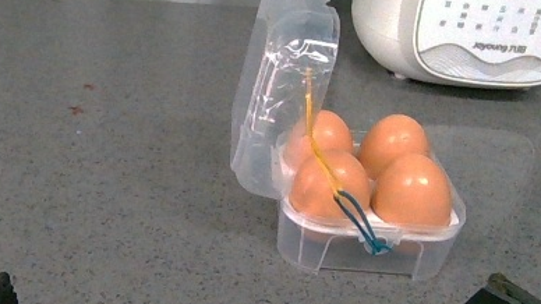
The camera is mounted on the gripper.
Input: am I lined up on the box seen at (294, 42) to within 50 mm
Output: yes
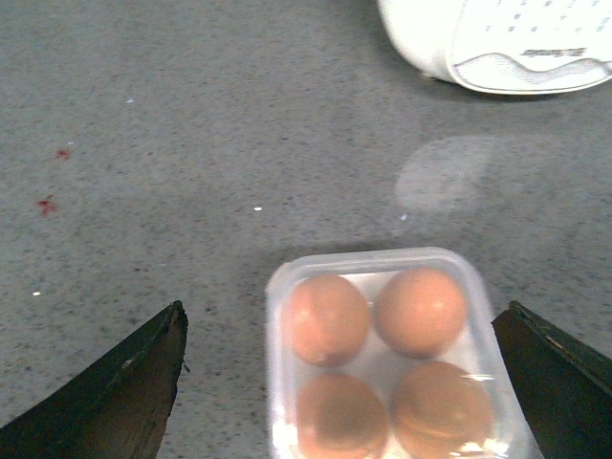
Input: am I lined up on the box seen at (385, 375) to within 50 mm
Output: no
